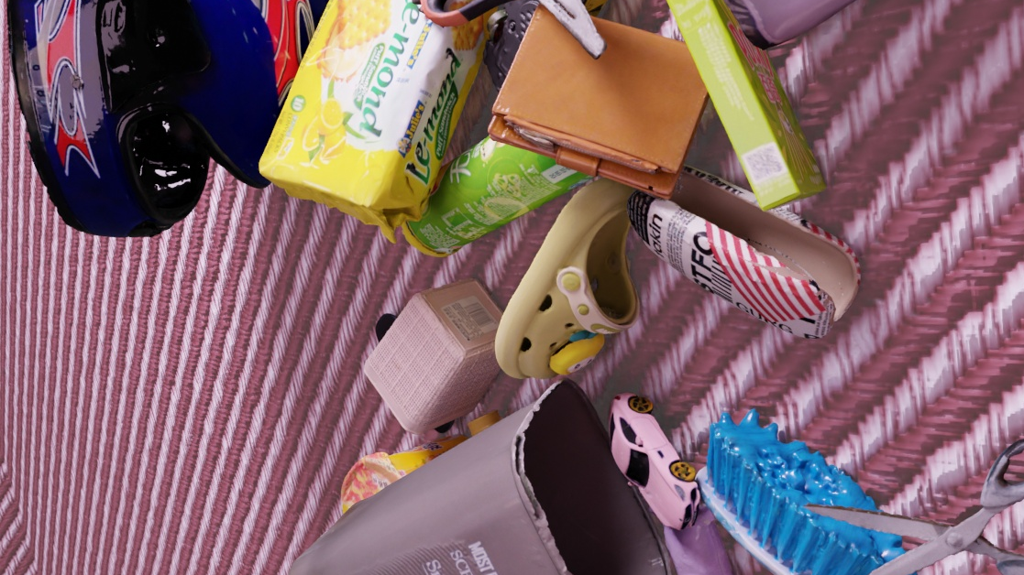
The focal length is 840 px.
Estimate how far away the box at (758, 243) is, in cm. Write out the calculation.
Edge pixels: (633, 193), (844, 312)
Actual span across the view: about 16.3 cm
Apparent span = sqrt((844 - 633)^2 + (312 - 193)^2) = 242 px
Depth = focal length * actual span / apparent span = 840 * 16.3 / 242 = 56.6 cm
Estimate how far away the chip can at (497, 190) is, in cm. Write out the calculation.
Edge pixels: (405, 237), (553, 160)
Actual span across the view: about 13.3 cm
Apparent span = sqrt((553 - 405)^2 + (237 - 160)^2) = 167 px
Depth = focal length * actual span / apparent span = 840 * 13.3 / 167 = 66.9 cm
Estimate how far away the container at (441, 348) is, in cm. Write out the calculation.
Edge pixels: (379, 395), (501, 312)
Actual span across the view: about 13.4 cm
Apparent span = sqrt((501 - 379)^2 + (395 - 312)^2) = 148 px
Depth = focal length * actual span / apparent span = 840 * 13.4 / 148 = 76.1 cm
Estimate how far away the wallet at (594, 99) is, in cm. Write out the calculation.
Edge pixels: (509, 67), (696, 128)
Actual span across the view: about 13.0 cm
Apparent span = sqrt((696 - 509)^2 + (128 - 67)^2) = 197 px
Depth = focal length * actual span / apparent span = 840 * 13.0 / 197 = 55.4 cm
